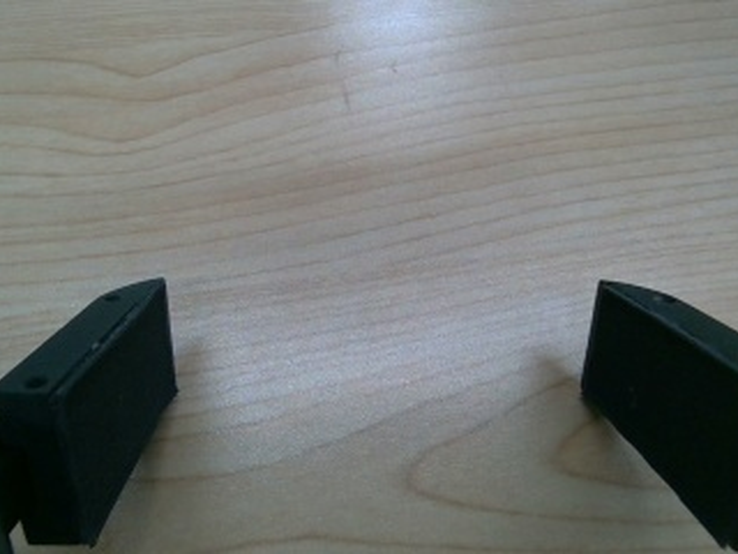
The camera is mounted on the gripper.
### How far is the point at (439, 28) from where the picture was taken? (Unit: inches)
6.1

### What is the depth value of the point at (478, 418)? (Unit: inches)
3.9

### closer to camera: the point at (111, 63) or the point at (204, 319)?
point at (204, 319)

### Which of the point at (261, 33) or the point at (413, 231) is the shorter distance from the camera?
point at (413, 231)

